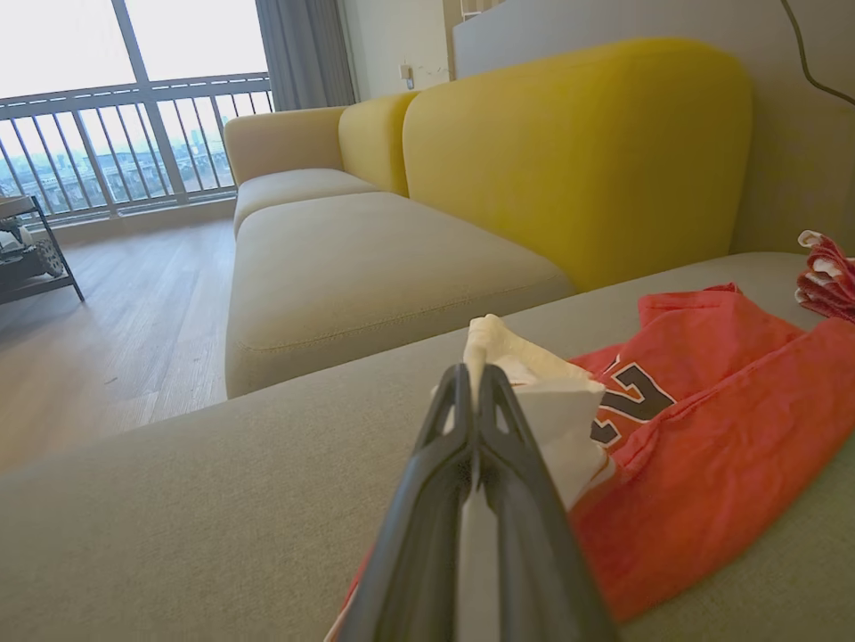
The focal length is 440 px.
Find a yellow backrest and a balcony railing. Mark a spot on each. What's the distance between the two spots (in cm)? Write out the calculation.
Yellow backrest: at (576, 148), depth ≈ 72.9 cm
Balcony railing: at (113, 150), depth ≈ 302.0 cm
Difference across the image ≈ 294.3 cm
Depth difference = 302.0 - 72.9 = 229.1 cm
Straight-line distance = √(difference across the image² + depth difference²) = √(294.3² + 229.1²) = 373.0 cm
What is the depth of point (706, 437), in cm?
27.1
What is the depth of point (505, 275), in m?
0.73
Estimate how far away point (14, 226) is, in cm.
210.5
